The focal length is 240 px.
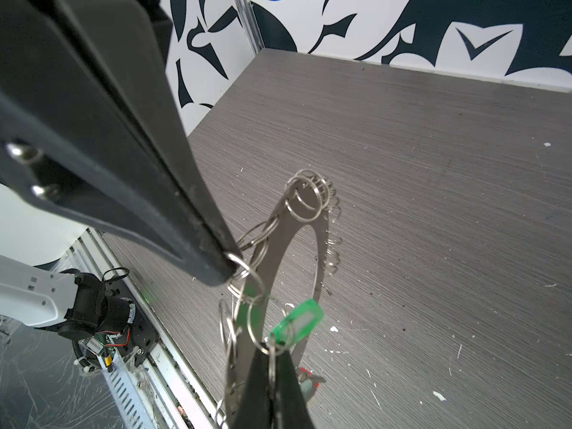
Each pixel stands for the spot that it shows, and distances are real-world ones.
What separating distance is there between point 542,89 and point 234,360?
2.070 feet

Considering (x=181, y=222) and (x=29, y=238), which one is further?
(x=29, y=238)

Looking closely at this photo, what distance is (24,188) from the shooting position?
7.1 centimetres

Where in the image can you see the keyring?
[255, 277]

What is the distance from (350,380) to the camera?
32.9cm

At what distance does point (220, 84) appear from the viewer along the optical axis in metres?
0.762

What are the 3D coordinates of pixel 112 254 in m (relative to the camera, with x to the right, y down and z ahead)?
(-0.425, 0.091, 0.562)

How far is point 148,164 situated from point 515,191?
493mm

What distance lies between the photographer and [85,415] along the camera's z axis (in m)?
0.400

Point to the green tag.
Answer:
(302, 321)

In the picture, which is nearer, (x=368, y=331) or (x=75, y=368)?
(x=368, y=331)

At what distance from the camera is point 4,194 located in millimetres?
477

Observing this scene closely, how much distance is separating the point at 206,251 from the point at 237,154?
545 mm

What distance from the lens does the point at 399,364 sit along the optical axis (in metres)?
0.323

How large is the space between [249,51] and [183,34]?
0.231m

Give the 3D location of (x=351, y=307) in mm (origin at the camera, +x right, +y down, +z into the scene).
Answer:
(98, 133, 369)

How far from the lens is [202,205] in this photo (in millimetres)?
73

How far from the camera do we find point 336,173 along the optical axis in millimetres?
482
